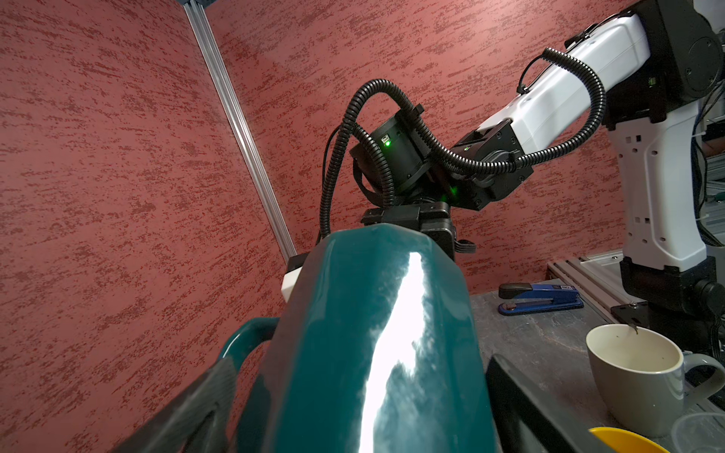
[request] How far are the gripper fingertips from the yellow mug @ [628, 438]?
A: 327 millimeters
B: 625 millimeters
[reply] A
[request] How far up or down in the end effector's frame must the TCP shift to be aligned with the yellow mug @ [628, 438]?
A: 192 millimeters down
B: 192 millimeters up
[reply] A
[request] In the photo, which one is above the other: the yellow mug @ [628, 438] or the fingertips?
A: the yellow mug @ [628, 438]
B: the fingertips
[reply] B
